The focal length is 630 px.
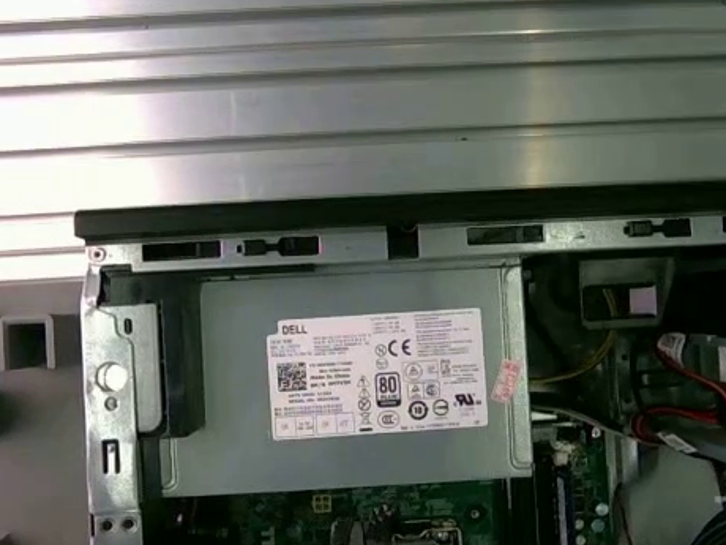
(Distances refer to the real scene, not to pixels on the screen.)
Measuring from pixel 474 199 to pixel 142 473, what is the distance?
0.486 feet

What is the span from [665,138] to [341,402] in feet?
0.985

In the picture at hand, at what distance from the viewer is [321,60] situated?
393 millimetres

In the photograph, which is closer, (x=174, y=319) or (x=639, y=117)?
(x=174, y=319)

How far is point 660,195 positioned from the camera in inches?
8.85

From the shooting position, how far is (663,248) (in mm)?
228

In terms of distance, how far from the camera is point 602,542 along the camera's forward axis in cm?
36.2

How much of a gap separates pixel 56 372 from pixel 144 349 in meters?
0.192

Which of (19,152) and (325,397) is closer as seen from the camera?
(325,397)

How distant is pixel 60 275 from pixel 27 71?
128 mm

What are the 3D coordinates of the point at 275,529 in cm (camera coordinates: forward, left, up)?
(35.2, 5.1, -14.9)

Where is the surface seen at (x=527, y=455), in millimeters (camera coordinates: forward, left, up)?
(225, -59, -66)

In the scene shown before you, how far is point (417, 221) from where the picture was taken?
0.217 metres

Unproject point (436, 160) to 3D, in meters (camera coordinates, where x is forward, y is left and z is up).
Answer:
(0.394, -0.045, 0.069)

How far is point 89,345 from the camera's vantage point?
0.202 metres

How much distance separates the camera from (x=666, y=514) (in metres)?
0.377

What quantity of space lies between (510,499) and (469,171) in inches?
7.81

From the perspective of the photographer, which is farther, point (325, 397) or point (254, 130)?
point (254, 130)

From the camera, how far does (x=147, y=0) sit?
387 mm

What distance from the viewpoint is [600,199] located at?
0.731 feet

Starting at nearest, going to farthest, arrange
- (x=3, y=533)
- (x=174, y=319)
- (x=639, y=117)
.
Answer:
1. (x=174, y=319)
2. (x=3, y=533)
3. (x=639, y=117)

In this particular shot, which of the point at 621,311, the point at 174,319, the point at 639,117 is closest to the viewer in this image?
the point at 174,319

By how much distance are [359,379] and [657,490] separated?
0.834 ft
